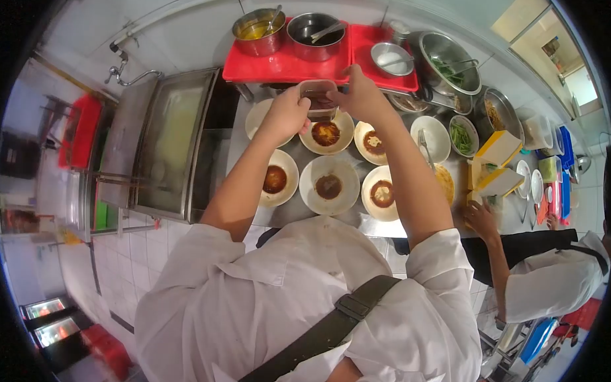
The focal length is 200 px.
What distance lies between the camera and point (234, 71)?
44.0 centimetres

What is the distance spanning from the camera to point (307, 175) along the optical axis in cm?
54.5

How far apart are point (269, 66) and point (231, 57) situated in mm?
127

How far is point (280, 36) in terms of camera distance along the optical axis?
1.422 ft

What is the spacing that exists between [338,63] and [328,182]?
0.327 meters

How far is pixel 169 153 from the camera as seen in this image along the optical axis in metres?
0.623

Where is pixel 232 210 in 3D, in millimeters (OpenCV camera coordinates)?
(-127, 34, 336)

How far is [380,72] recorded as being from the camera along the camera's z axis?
43.8cm

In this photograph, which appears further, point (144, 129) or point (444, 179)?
point (144, 129)

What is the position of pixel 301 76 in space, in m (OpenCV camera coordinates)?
(-0.010, -0.304, 0.481)

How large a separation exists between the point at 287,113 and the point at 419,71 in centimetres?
40.5

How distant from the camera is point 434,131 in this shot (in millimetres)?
552

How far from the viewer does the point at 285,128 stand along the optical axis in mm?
339

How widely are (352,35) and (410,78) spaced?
0.656 ft

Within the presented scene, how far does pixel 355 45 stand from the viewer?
0.439 metres

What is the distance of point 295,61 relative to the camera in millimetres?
483

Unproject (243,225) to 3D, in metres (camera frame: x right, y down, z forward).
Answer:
(-0.117, 0.064, 0.369)

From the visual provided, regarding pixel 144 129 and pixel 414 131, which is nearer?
pixel 414 131

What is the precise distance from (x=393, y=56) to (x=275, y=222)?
61.3 cm

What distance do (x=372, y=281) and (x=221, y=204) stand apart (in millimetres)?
266
